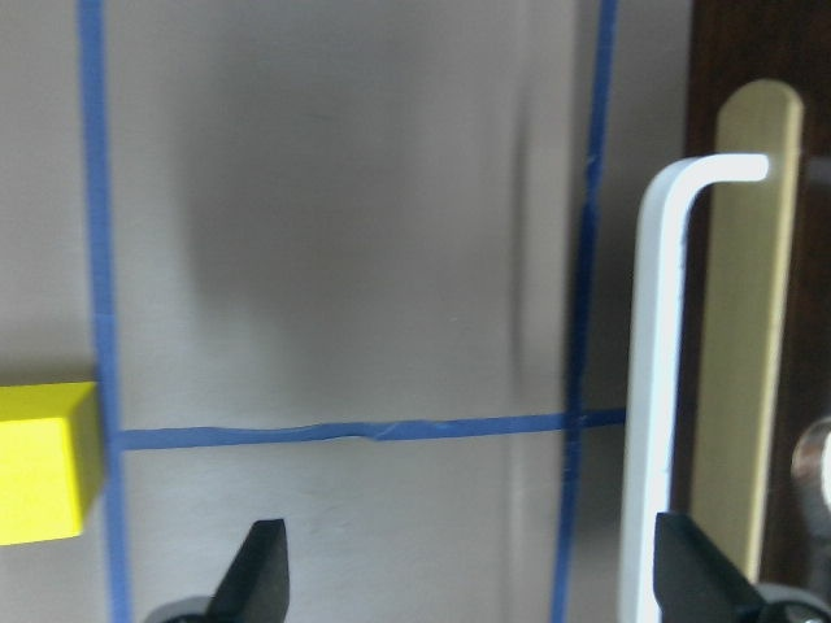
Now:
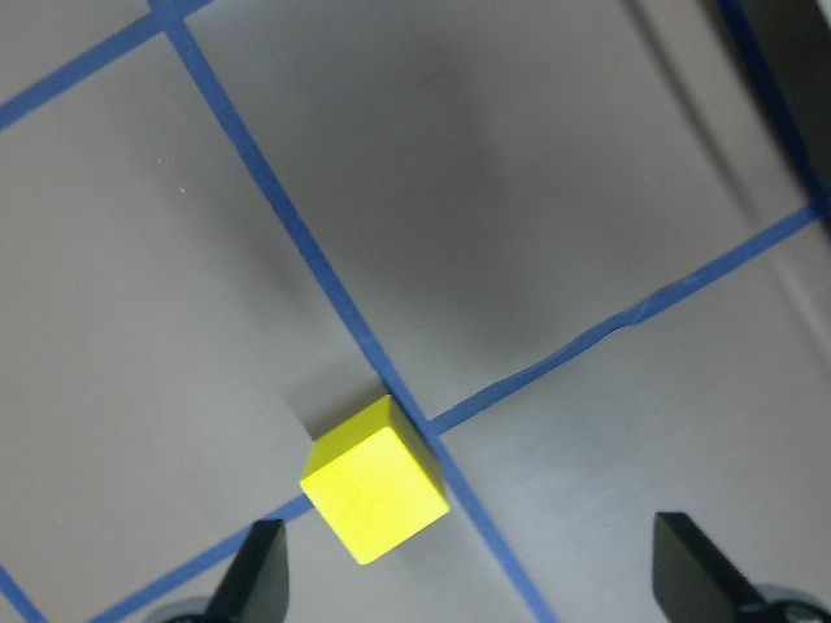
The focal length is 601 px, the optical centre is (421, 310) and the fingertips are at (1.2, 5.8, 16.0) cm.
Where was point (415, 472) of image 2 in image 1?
[64, 480]
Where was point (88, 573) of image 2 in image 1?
out of view
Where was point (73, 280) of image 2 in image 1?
out of view
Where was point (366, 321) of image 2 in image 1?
[117, 298]
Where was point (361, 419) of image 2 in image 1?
[46, 394]
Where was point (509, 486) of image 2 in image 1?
[168, 533]
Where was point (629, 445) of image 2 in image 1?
[304, 547]
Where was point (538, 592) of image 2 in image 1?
out of view
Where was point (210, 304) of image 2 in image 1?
out of view
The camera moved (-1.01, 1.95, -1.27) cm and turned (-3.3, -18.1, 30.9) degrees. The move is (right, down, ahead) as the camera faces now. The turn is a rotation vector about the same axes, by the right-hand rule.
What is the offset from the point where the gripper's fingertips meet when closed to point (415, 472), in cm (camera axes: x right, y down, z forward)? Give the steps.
Same point in image 1: (64, 480)
Lens distortion: small
With the camera's turn undone = (64, 480) rotated by (3.3, 18.1, -30.9) degrees = (391, 524)
Shift in y = 524 − 472 = 52 px
Pixels from centre = 524 − 310 = 214 px
Depth = (focal length × move down − pixels from centre × move ahead) / shift = (601 × 1.95 − 214 × (-1.27)) / 52 = (1171.95 − (-271.78)) / 52 = 1443.73 / 52 = 27.8 cm
Right of the camera = (x − centre x) × depth / focal length = (415 − 421) × 27.8 / 601 = -0.3 cm
Down from the camera = (y − centre y) × depth / focal length = (472 − 310) × 27.8 / 601 = 7.5 cm
From the fingertips = (right, down, depth) − fingertips = (-0.3, 7.5, 27.8) − (1.2, 5.8, 16.0) = (-1.5, 1.7, 11.8) cm
Between the fingers? no
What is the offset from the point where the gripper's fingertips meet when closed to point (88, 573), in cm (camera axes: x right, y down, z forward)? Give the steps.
Same point in image 1: out of view, so can't triangulate
Estimated depth ≈ 32.6 cm
Right of the camera = (x − centre x) × depth / focal length = (88 − 421) × 32.6 / 601 = -18.1 cm
Down from the camera = (y − centre y) × depth / focal length = (573 − 310) × 32.6 / 601 = 14.3 cm
From the fingertips = (right, down, depth) − fingertips = (-18.1, 14.3, 32.6) − (1.2, 5.8, 16.0) = (-19.3, 8.5, 16.6) cm
Between the fingers? no
